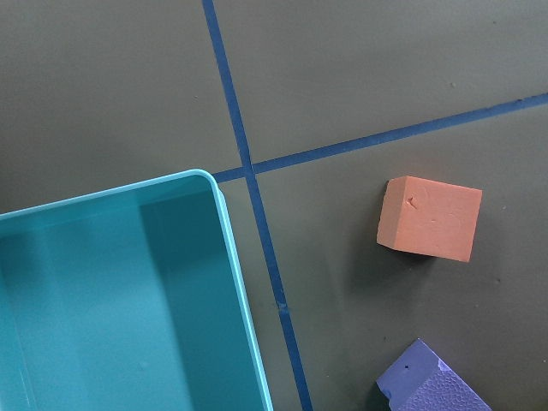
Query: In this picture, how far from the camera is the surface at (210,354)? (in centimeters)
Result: Roughly 37.6 centimeters.
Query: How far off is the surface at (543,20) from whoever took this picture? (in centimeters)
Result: 37.6 centimeters from the camera.
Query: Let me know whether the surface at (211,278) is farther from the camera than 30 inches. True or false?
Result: false
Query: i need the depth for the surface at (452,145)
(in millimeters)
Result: 378 millimeters from the camera.
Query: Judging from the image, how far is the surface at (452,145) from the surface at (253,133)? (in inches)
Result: Straight line: 7.4 inches.
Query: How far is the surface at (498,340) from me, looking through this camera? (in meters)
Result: Roughly 0.382 meters.
